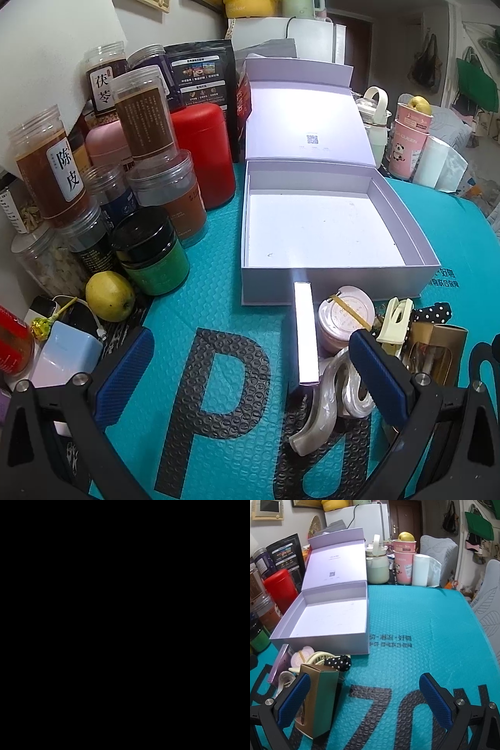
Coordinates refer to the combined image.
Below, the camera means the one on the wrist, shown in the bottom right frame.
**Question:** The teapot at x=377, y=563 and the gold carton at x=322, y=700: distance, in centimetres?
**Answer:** Roughly 44.4 centimetres.

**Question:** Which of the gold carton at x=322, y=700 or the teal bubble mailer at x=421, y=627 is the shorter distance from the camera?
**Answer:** The gold carton sits closer.

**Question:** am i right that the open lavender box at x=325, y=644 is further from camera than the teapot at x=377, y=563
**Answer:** No

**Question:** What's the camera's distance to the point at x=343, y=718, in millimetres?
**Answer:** Around 163 millimetres.

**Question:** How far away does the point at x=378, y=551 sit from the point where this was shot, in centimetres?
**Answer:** It's about 41.5 centimetres away.

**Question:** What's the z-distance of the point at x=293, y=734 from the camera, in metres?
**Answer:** The point at x=293, y=734 sits about 0.129 metres away.

